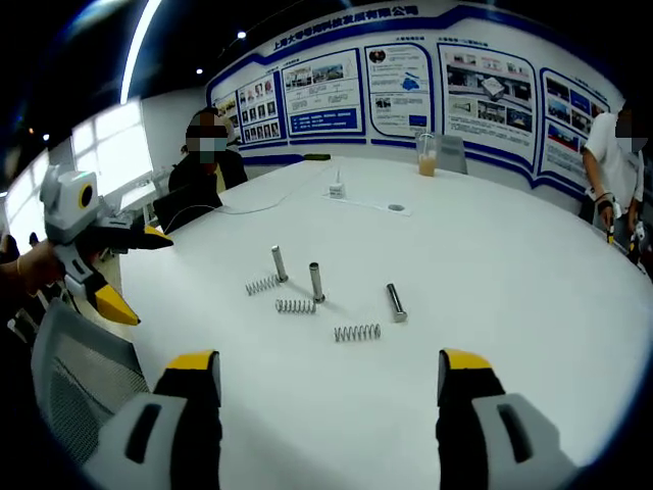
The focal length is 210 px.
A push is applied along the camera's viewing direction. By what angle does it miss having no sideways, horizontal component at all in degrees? about 58 degrees
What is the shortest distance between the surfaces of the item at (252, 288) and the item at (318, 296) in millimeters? about 68mm
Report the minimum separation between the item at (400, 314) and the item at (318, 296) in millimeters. about 82mm
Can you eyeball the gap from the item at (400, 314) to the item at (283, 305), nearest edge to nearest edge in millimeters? about 96mm
